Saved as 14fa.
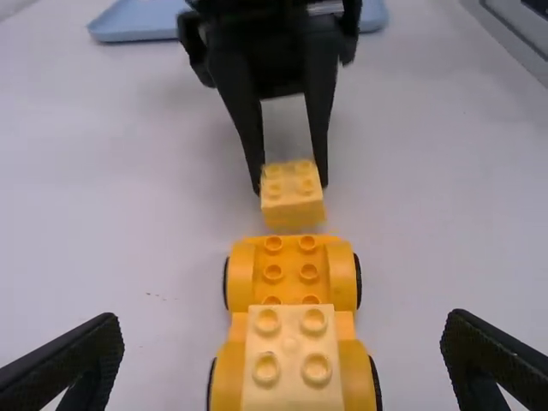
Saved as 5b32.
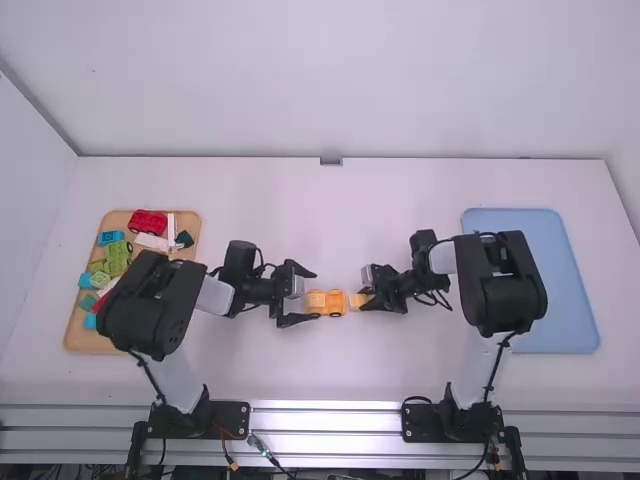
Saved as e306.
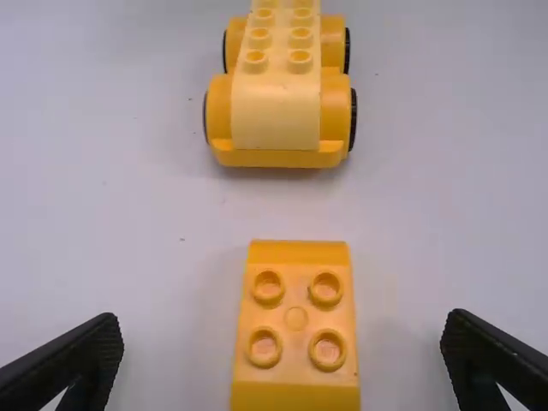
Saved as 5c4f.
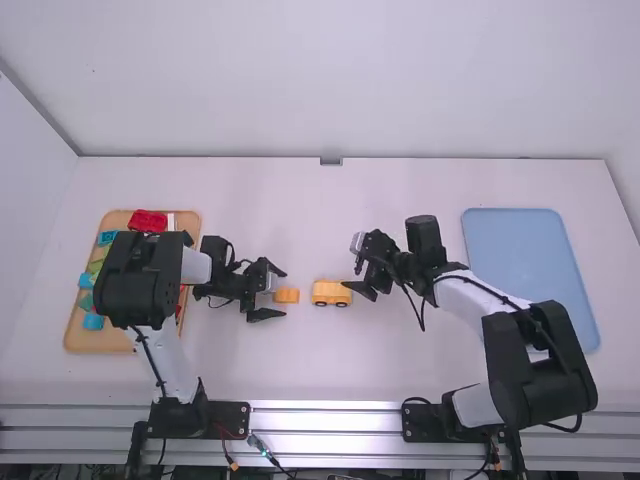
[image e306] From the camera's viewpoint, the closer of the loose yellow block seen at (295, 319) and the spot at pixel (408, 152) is the loose yellow block seen at (295, 319).
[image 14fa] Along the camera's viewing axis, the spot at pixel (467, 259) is 18.2 centimeters out.
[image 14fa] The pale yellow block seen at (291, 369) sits 10.7 centimeters from the camera.
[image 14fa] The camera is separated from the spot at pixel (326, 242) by 15.8 centimeters.
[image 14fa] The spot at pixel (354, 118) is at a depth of 27.8 centimeters.
